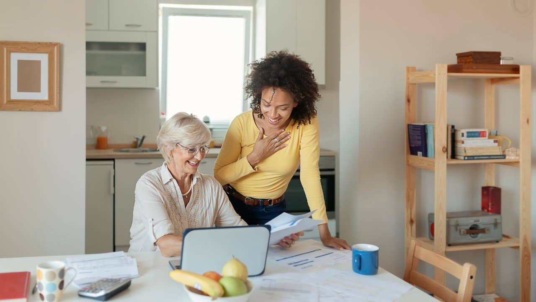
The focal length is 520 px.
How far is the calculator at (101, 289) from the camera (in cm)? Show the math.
Edge pixels: (80, 297), (131, 279)
Actual size ≈ 14.8 cm
Size in the image = sqrt((131 - 80)^2 + (297 - 279)^2) = 54 px
Depth = focal length * actual size / size in the image = 520 * 14.8 / 54 = 142.5 cm
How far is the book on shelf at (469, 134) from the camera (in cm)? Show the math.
Edge pixels: (454, 134), (488, 133)
Actual size ≈ 18.7 cm
Size in the image = sqrt((488 - 454)^2 + (134 - 133)^2) = 34 px
Depth = focal length * actual size / size in the image = 520 * 18.7 / 34 = 286.0 cm
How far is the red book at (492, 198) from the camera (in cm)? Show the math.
Edge pixels: (491, 186), (491, 213)
Actual size ≈ 16.0 cm
Size in the image = 213 - 186 = 27 px
Depth = focal length * actual size / size in the image = 520 * 16.0 / 27 = 308.1 cm
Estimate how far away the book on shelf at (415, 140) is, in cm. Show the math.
Edge pixels: (416, 123), (417, 155)
Actual size ≈ 18.0 cm
Size in the image = sqrt((417 - 416)^2 + (155 - 123)^2) = 32 px
Depth = focal length * actual size / size in the image = 520 * 18.0 / 32 = 292.5 cm
